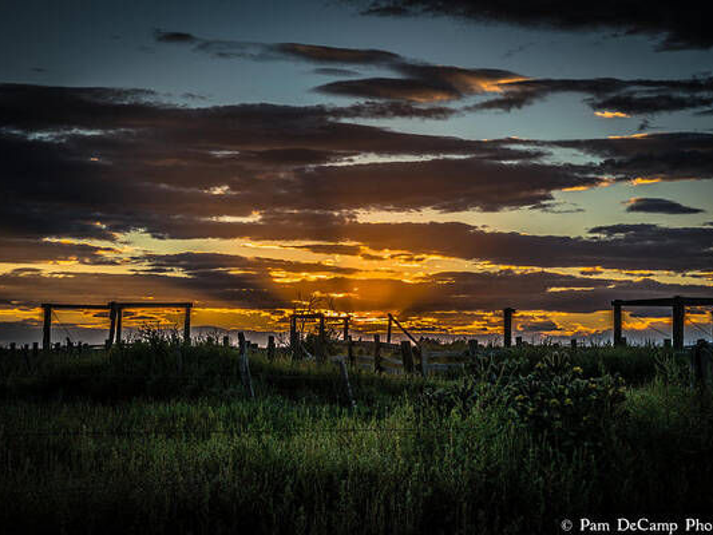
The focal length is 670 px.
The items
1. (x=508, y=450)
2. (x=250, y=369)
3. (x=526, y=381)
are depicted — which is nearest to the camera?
(x=508, y=450)

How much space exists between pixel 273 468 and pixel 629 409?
228 inches

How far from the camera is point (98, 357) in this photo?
853 inches

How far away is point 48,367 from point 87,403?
6.10 m

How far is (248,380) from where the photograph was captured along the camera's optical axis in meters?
17.5

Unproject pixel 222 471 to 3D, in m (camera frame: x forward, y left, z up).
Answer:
(8.18, 1.62, -2.48)

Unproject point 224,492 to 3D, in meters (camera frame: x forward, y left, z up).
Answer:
(7.35, 1.44, -2.46)

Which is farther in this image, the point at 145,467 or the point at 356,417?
the point at 356,417

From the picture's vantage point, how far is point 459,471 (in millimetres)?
7665

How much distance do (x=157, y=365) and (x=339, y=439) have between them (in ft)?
40.7

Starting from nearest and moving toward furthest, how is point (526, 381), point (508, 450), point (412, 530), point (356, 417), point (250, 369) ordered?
point (412, 530) → point (508, 450) → point (526, 381) → point (356, 417) → point (250, 369)

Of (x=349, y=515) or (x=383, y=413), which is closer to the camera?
(x=349, y=515)

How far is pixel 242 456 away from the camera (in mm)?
8761

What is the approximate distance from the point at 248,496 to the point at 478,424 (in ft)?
11.8

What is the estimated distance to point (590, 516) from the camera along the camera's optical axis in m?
7.28

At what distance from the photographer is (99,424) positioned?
12515 millimetres

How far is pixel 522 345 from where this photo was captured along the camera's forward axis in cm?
2899

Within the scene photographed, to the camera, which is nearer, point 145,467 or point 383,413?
point 145,467

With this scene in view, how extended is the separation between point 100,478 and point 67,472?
1427 mm

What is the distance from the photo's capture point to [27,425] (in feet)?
39.3

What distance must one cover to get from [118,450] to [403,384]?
11.4 m

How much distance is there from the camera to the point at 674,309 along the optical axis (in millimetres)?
24269

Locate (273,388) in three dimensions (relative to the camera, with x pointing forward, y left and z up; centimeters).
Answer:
(1843, 227, -332)
